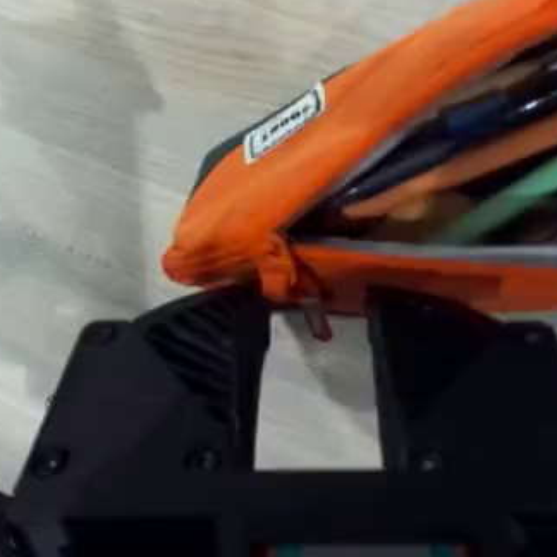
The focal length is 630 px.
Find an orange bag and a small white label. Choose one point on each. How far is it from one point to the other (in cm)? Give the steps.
Orange bag: at (282, 162), depth ≈ 20.7 cm
Small white label: at (301, 110), depth ≈ 22.8 cm
Offset in the image plane ≈ 2.2 cm
Depth offset = 22.8 - 20.7 = 2.1 cm
Straight-line distance = √(offset in the image plane² + depth offset²) = √(2.2² + 2.1²) = 3.0 cm
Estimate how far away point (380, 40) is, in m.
0.26
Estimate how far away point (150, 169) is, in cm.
29.5
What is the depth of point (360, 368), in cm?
29.0
